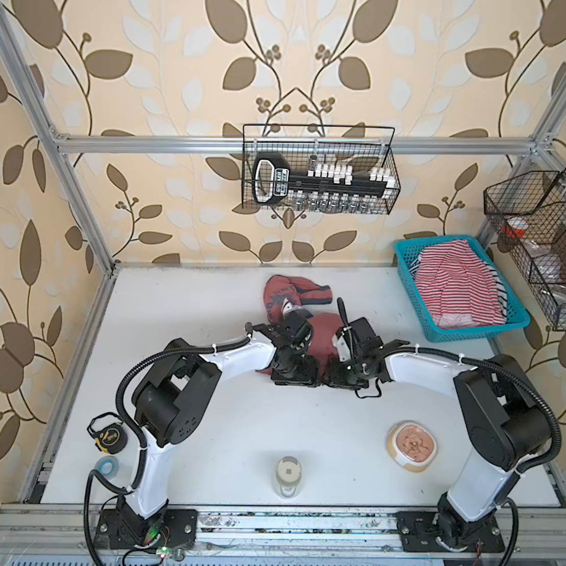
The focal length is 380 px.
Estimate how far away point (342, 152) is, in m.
0.932
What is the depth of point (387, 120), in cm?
90.2
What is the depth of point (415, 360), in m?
0.630
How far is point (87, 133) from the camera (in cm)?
93.4
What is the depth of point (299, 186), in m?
0.856
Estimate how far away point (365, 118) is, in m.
0.900
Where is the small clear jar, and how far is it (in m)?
(288, 478), 0.725 m
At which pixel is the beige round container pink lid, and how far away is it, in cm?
(412, 445), 84.0 cm
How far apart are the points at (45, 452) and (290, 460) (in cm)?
60.6
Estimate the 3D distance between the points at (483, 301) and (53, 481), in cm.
117.2
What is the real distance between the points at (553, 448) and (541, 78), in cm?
81.2
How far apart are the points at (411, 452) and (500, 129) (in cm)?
80.1
